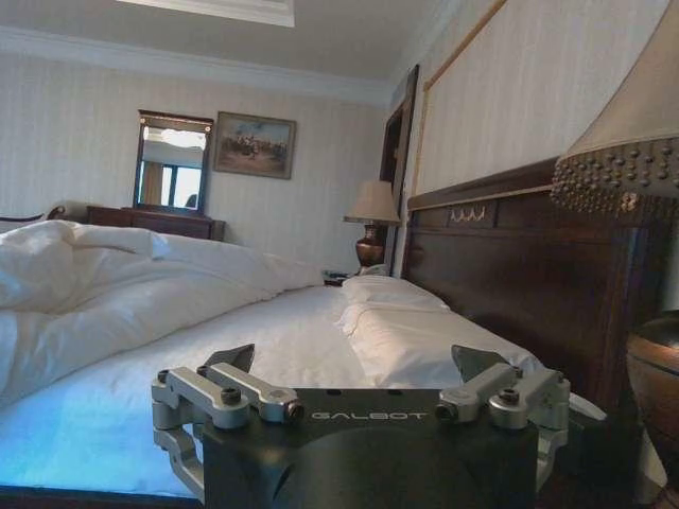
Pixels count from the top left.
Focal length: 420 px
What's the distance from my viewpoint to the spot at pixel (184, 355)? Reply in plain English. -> From the lens, the spot at pixel (184, 355) is about 1.000 m away.
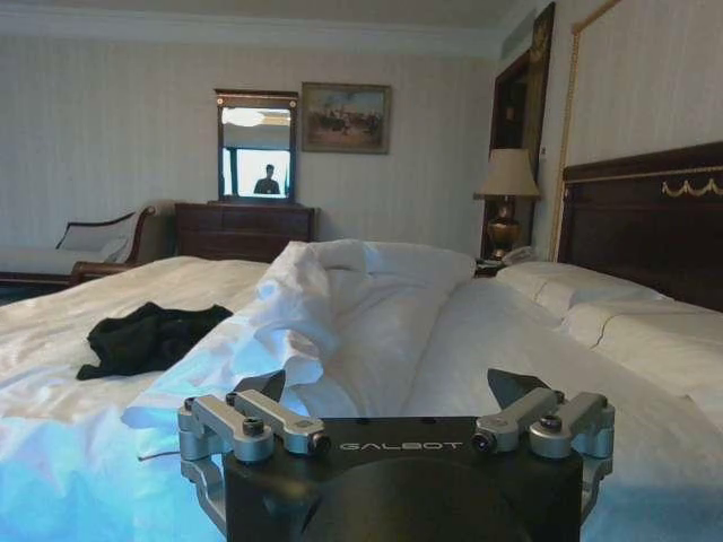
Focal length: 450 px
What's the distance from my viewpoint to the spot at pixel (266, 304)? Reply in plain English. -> From the lens, the spot at pixel (266, 304) is about 0.626 m away.
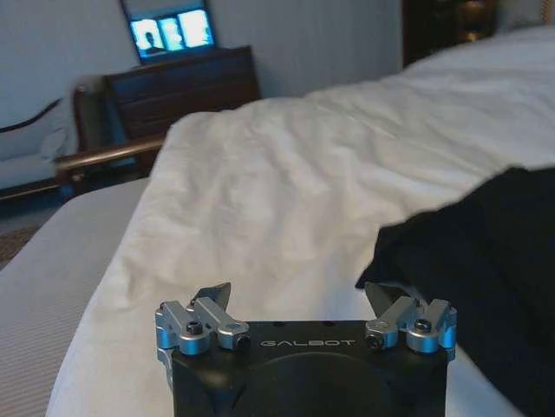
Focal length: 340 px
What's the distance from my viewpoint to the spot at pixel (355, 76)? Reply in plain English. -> From the lens, the spot at pixel (355, 76) is about 3.357 m away.
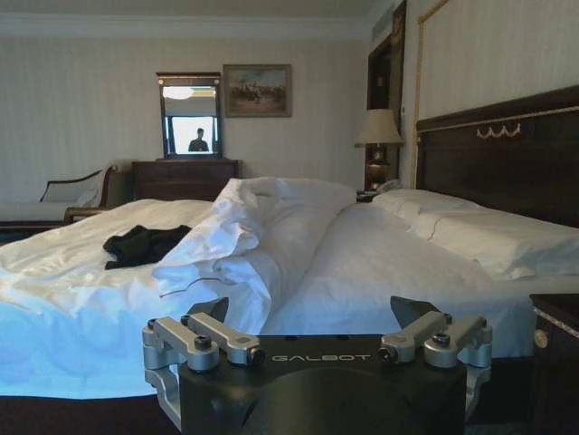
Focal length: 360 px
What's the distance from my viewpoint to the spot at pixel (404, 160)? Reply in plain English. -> From the lens, the spot at pixel (404, 160) is about 3.132 m away.
